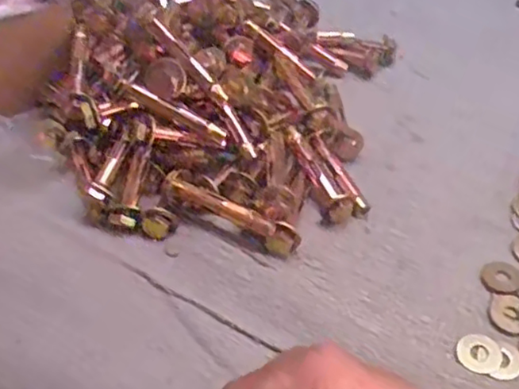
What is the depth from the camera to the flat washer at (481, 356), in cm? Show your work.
Opposite edges: (455, 355), (502, 355)
Actual size parallel to the image plane ≈ 2.2 cm
Apparent size = 502 - 455 = 47 px
Focal length ≈ 620 px
Depth = focal length · actual size / apparent size = 620 · 2.2 / 47 = 29.0 cm
